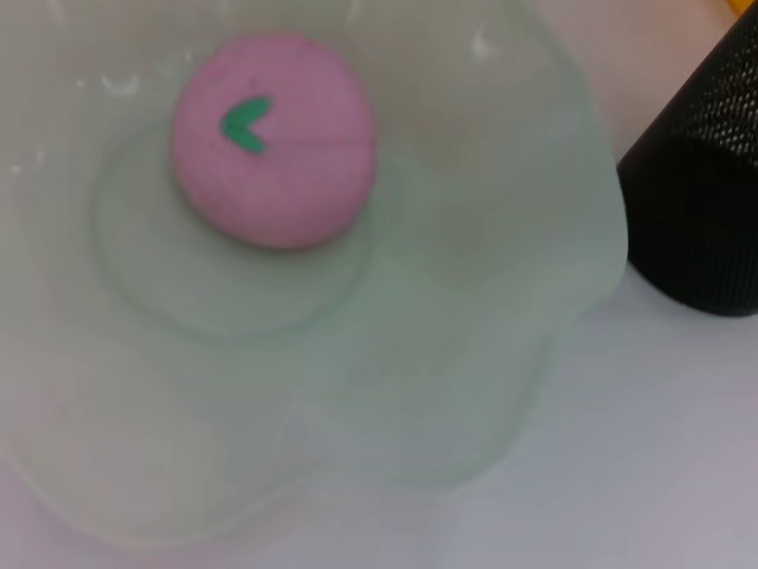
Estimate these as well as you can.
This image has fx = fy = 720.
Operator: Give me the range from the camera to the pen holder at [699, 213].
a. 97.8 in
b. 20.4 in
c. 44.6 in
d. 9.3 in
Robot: d
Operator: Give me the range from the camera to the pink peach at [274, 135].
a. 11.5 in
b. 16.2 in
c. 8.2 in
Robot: c
